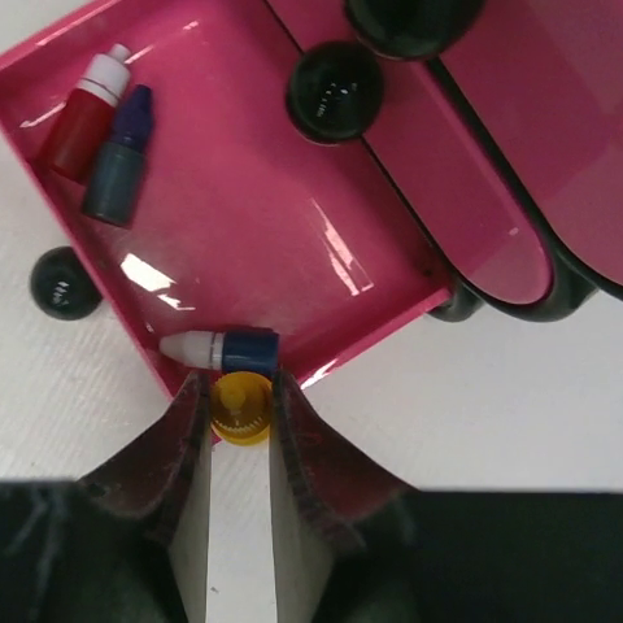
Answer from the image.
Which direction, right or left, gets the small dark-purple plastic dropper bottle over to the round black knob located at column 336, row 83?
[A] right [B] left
A
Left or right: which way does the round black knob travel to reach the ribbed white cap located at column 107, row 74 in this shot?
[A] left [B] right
A
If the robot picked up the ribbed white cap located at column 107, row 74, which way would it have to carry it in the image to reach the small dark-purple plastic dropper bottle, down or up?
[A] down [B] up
A
